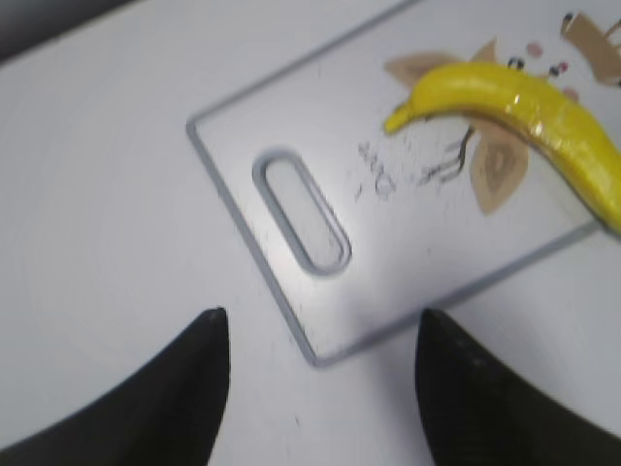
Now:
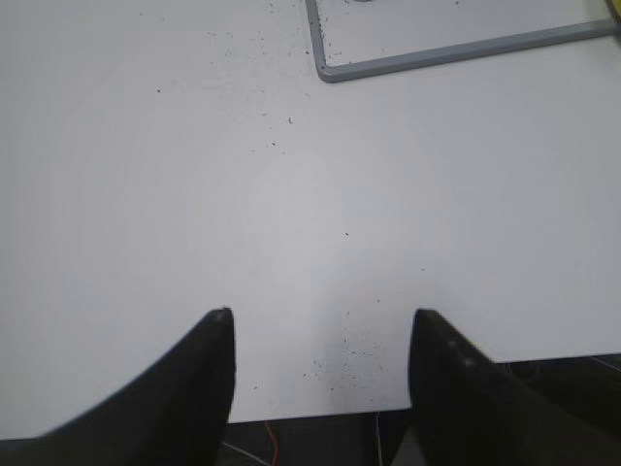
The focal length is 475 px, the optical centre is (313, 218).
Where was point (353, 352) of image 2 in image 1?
out of view
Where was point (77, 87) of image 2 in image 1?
hidden
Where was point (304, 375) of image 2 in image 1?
out of view
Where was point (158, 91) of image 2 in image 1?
hidden
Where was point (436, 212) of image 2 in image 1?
out of view
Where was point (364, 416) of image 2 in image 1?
out of view
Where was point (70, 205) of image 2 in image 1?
out of view
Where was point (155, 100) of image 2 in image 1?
hidden
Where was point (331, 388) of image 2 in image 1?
out of view
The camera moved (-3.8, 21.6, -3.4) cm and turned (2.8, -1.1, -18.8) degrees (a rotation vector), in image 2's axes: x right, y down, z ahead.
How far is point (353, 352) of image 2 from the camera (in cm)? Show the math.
Match in image 1: out of view, so can't triangulate
Estimated depth ≈ 32.9 cm
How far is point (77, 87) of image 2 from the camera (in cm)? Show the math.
Match in image 1: hidden, so can't triangulate
Estimated depth ≈ 38.0 cm
